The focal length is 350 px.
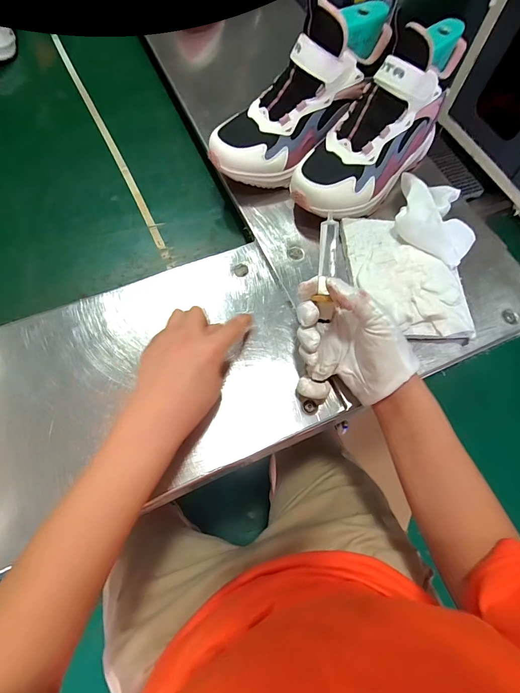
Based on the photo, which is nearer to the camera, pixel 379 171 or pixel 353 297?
pixel 353 297

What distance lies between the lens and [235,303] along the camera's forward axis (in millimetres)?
408

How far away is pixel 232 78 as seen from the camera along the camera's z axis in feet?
2.283

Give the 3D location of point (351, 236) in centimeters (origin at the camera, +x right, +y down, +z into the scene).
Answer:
(11.1, -13.4, 42.7)

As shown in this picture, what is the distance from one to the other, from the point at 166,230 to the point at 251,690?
47.4 centimetres

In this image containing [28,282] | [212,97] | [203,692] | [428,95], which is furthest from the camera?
[212,97]

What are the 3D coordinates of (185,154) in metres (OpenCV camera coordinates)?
(-0.115, -0.296, 0.543)

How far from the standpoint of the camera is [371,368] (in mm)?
315

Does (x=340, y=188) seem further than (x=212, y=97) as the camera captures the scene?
No

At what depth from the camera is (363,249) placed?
1.378 feet

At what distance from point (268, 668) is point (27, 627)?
14.9 cm

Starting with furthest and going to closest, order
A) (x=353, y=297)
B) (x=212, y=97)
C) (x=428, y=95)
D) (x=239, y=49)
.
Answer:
(x=212, y=97), (x=239, y=49), (x=428, y=95), (x=353, y=297)

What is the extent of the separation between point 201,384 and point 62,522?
0.137 m

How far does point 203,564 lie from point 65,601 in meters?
0.278

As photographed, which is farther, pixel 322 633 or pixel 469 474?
pixel 469 474

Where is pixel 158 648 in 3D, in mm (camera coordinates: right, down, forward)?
(-116, 345, 402)

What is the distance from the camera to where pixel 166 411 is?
0.942ft

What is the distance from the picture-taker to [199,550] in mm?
510

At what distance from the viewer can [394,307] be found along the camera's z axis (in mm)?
377

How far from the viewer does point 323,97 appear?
42.2cm

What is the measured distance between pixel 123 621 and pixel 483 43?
1.948 m

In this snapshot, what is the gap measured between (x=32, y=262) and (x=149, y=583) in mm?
449

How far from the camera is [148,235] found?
1.574 feet
